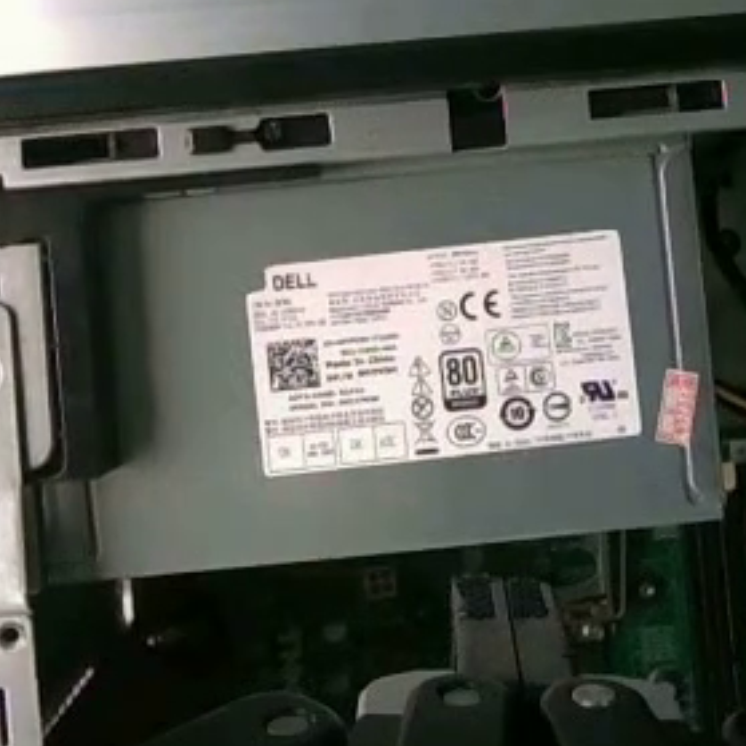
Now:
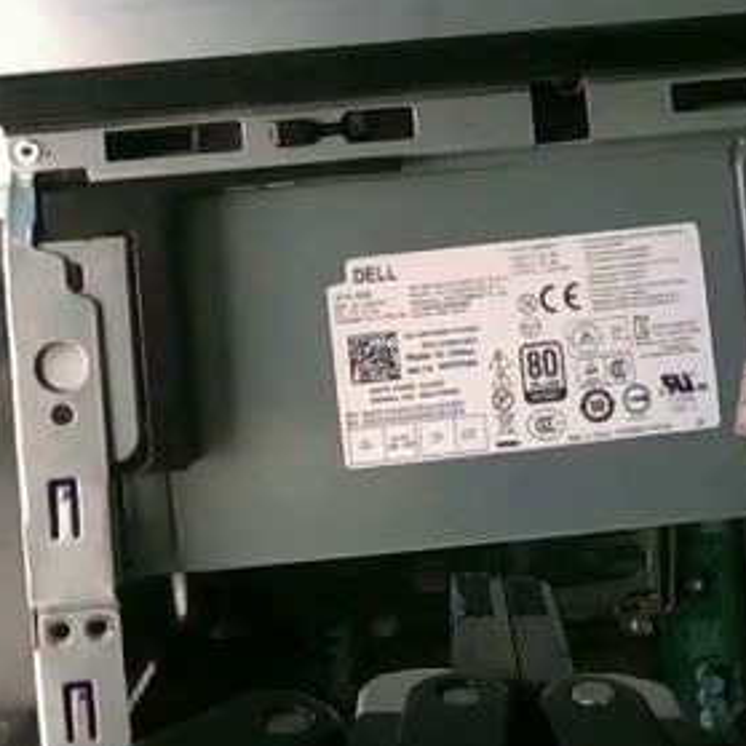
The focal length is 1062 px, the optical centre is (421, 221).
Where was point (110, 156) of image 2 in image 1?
[27, 163]
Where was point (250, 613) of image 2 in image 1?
[201, 618]
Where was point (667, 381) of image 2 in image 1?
[587, 388]
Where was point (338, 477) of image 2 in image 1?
[257, 484]
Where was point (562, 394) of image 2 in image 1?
[482, 401]
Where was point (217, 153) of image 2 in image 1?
[134, 160]
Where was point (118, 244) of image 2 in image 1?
[33, 252]
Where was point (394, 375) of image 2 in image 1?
[313, 383]
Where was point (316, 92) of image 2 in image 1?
[233, 99]
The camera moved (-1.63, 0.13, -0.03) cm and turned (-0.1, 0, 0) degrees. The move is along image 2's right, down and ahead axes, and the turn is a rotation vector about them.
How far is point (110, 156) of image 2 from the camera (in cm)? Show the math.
Match in image 1: (27, 163)
Lens distortion: small
Without the rotation = (27, 163) rotated by (0.1, 0, 0) degrees = (27, 161)
Shift in x = 27 − 110 = -83 px
Pixels from centre = 27 − 421 = -394 px
Depth = (focal length × move right − pixels from centre × move ahead) ÷ shift = (1062 × (-1.63) − (-394) × (-0.03)) ÷ (-83) = (-1731.06 − 11.82) ÷ (-83) = -1742.88 ÷ (-83) = 21.0 cm
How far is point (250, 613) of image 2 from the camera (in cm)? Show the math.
Match in image 1: (201, 618)
Lens distortion: small
Without the rotation = (201, 618) rotated by (0.1, 0, 0) degrees = (201, 616)
Shift in x = 201 − 250 = -49 px
Pixels from centre = 201 − 421 = -220 px
Depth = (focal length × move right − pixels from centre × move ahead) ÷ shift = (1062 × (-1.63) − (-220) × (-0.03)) ÷ (-49) = (-1731.06 − 6.6) ÷ (-49) = -1737.66 ÷ (-49) = 35.5 cm
